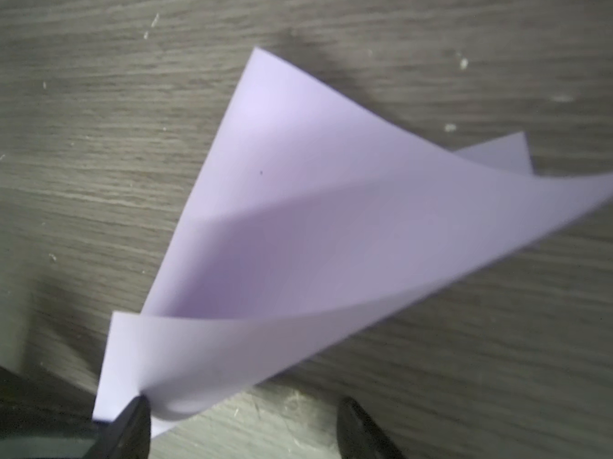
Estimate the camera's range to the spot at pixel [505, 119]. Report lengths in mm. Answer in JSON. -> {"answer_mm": 85}
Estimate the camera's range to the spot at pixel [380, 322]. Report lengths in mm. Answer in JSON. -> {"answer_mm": 94}
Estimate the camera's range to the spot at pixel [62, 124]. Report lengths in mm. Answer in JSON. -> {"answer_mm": 112}
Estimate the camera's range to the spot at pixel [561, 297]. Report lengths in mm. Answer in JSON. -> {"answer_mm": 86}
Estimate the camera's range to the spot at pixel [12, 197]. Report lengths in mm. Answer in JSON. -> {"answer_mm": 121}
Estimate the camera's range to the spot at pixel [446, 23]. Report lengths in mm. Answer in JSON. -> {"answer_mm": 86}
